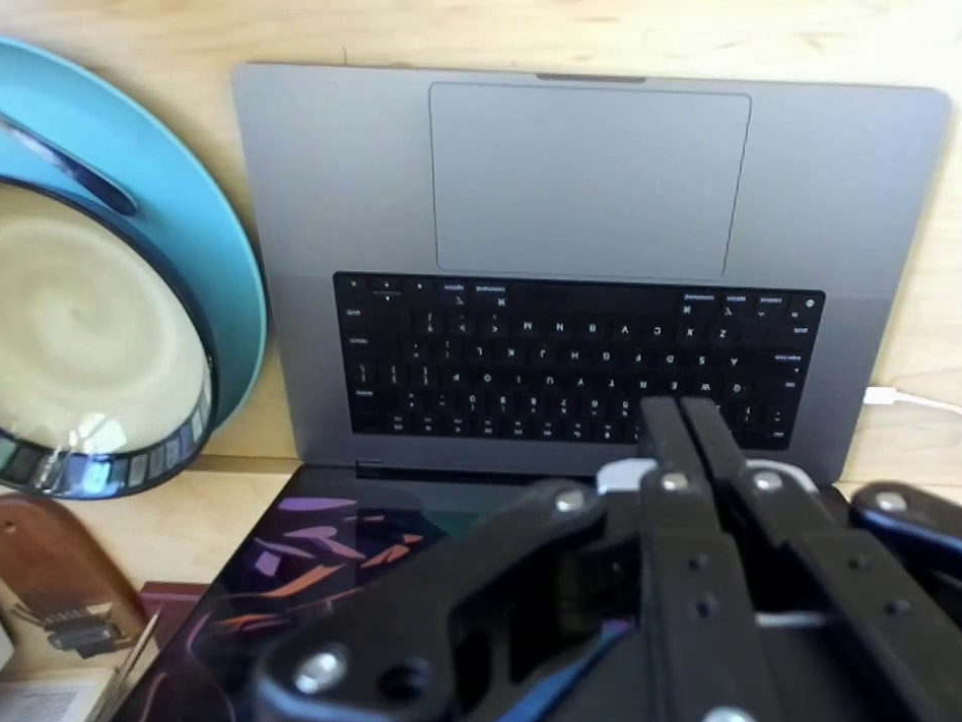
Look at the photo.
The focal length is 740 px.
Query: Does a leftward nudge carry the bowl at (49, 348) toward the centre or away from the centre of the image?
Result: away from the centre
Query: If the two vertical halves of the frame changed places, would the part of the blue plate at (3, 72) be found to the left of the centre line?
Result: no
